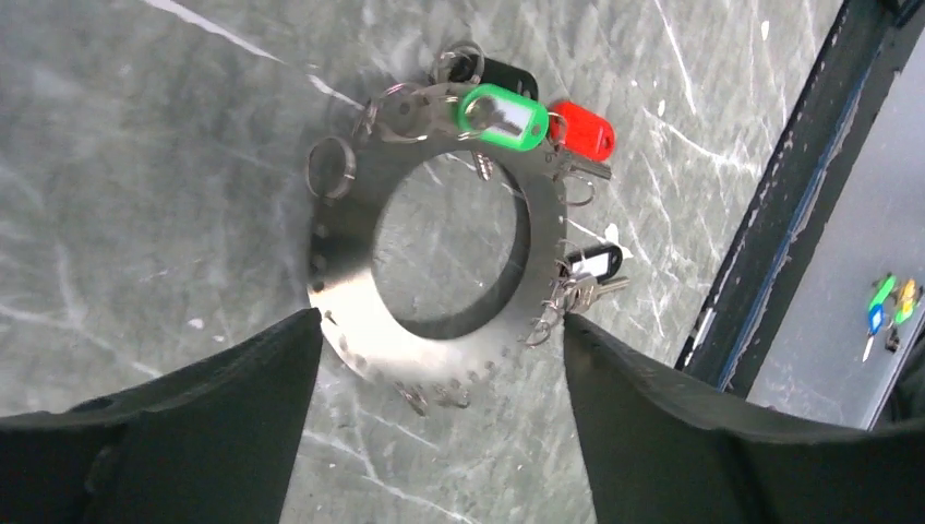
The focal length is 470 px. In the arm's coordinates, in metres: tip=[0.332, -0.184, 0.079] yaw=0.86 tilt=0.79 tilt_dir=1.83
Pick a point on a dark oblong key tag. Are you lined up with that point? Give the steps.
Dark oblong key tag: at (599, 261)
Spot straight below the gripper: (374, 272)
Gap right in the image ≈ 0.141 m
Gap up in the image ≈ -0.014 m, ignoring height (the point only appears above the landing spot because of the viewpoint)
Image right, in the arm's axes = (cos(yaw), sin(yaw)) = (cos(0.86), sin(0.86)) = (0.652, 0.758)
Image up, in the arm's axes = (-sin(yaw), cos(yaw)) = (-0.758, 0.652)
Move = gap right × image right + gap up × image up = 0.141 × (0.652, 0.758) + (-0.014) × (-0.758, 0.652) = (0.103, 0.098) m
Goal = tip + move = (0.332, -0.184) + (0.103, 0.098) = (0.435, -0.086) m
Distance to move = √(0.103² + 0.098²) = 0.142 m
Lined up (within 0.02 m)? 0.142 ≥ 0.02, so no
